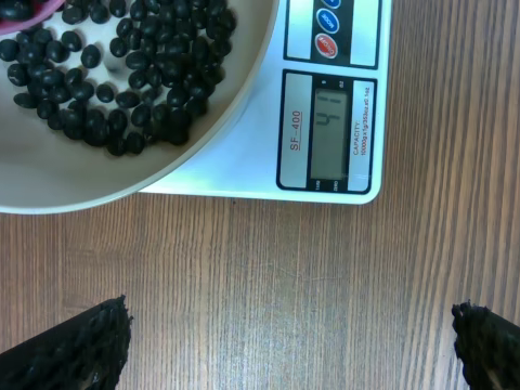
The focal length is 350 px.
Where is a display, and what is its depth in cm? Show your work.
Location: (327, 164)
Edges: (327, 179), (330, 90)
Size in the image = sqrt((330 - 327)**2 + (179 - 90)**2) = 89 px
Actual size ~ 5.1 cm
Depth = focal length * actual size / size in the image = 350 * 5.1 / 89 = 20.1 cm
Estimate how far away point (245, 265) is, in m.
0.221
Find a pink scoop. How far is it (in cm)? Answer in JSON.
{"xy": [2, 27], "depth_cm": 16.9}
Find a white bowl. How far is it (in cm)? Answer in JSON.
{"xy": [26, 171], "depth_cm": 15.0}
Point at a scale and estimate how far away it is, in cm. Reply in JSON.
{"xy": [298, 152], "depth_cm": 20.0}
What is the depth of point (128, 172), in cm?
16.6
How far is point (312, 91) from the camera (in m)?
0.200
